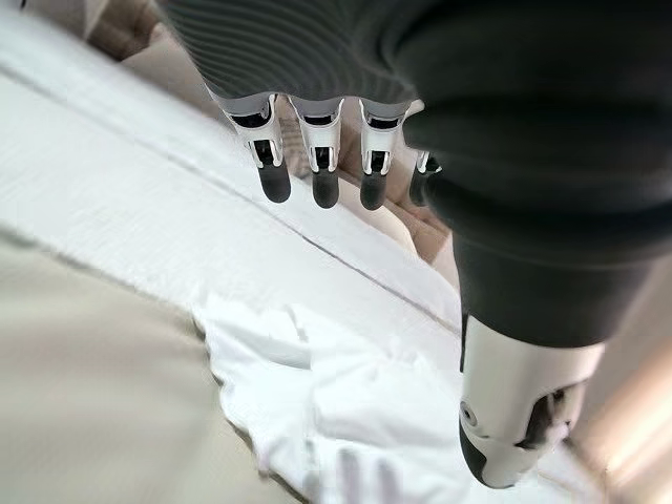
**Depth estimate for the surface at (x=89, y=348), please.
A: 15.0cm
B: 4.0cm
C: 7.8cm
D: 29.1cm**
A

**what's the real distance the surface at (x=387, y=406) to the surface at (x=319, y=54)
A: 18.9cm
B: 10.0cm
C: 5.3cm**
A

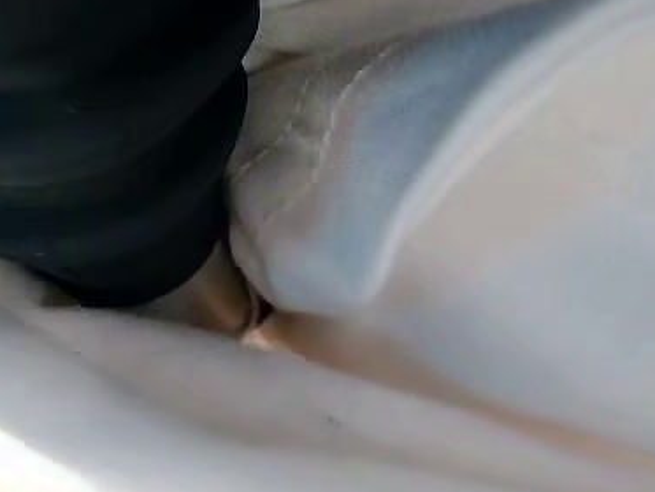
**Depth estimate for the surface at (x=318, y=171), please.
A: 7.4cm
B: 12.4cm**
A

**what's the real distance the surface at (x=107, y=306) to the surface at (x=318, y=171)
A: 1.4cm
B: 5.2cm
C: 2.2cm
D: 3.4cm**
D

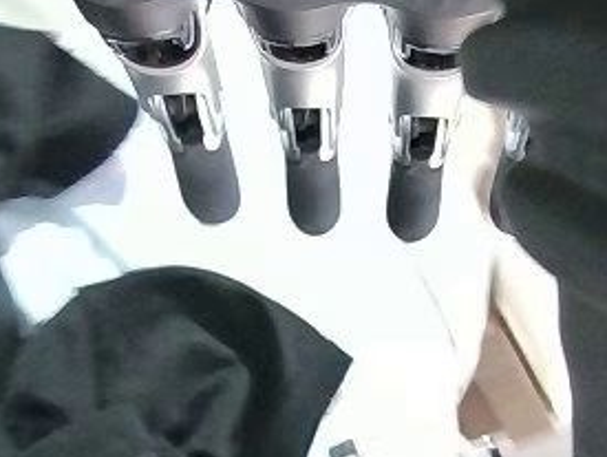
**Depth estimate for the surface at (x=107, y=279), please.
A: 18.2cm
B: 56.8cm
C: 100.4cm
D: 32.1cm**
D

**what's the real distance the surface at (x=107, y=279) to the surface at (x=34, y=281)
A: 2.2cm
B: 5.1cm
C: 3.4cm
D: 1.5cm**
C

